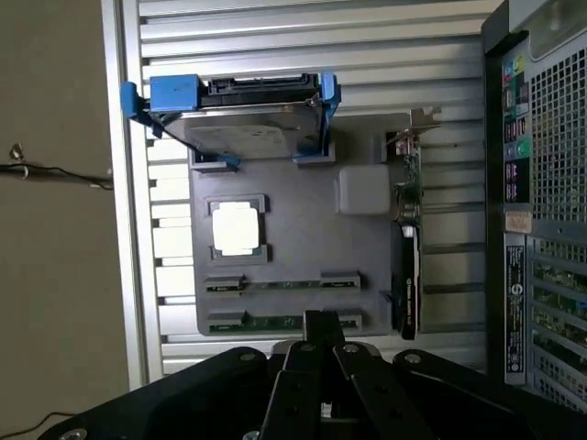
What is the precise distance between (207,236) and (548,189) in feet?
0.95

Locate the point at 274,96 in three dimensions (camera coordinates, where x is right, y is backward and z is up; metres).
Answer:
(-0.010, -0.196, 0.070)

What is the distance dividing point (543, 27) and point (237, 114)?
24.3cm

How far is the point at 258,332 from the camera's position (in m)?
0.35

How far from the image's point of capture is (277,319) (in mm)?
350

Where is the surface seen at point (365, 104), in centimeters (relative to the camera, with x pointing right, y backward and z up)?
(7.1, -34.9, 11.7)

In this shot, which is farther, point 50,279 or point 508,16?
point 50,279

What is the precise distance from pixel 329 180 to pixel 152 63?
213 millimetres

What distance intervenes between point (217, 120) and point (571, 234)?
24.5 centimetres

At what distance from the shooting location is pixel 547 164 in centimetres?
26.6

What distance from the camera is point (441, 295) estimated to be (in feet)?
1.16

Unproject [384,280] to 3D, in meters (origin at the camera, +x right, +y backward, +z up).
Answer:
(0.088, -0.345, -0.053)

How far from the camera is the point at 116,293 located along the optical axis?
1.27 meters

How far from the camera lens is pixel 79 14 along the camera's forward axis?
4.086 ft

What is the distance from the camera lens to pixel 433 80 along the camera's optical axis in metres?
0.34

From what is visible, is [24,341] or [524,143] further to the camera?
[24,341]

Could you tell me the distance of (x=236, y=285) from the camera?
1.086ft

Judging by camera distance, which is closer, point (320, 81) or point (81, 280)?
point (320, 81)

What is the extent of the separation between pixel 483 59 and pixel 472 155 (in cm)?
8.7

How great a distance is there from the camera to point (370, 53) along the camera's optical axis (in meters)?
0.35

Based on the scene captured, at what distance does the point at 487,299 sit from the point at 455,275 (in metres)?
0.04

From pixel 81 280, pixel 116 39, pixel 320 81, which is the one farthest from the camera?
pixel 81 280

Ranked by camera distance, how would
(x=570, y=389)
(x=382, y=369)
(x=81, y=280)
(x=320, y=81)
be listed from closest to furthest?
(x=382, y=369)
(x=320, y=81)
(x=570, y=389)
(x=81, y=280)
